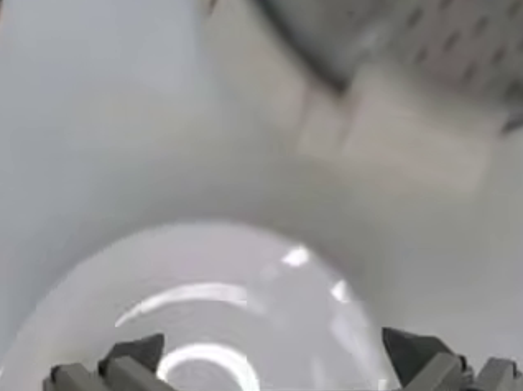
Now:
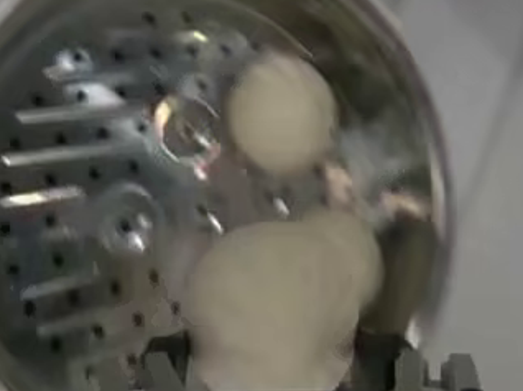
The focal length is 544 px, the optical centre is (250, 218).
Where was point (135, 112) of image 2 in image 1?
out of view
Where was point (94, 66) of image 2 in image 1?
out of view
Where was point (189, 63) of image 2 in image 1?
out of view
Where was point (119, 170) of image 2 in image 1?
out of view
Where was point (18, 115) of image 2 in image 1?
out of view
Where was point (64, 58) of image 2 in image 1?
out of view
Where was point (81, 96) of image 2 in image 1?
out of view
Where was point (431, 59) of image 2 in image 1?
out of view
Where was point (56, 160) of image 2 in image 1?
out of view
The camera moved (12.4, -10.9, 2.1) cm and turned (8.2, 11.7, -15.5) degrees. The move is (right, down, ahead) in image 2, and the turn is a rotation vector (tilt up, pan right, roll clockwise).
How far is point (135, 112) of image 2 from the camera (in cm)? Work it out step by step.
Same point in image 1: out of view, so can't triangulate
Depth by eye ~ 33.6 cm
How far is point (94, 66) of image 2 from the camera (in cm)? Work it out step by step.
Same point in image 1: out of view, so can't triangulate
Depth by eye ~ 32.5 cm
